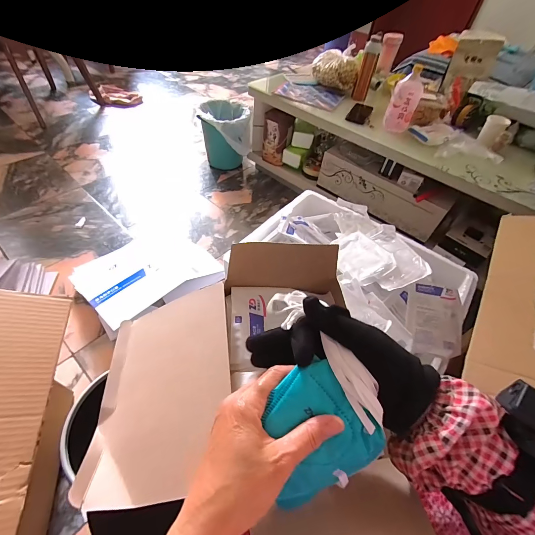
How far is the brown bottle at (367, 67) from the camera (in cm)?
116.7
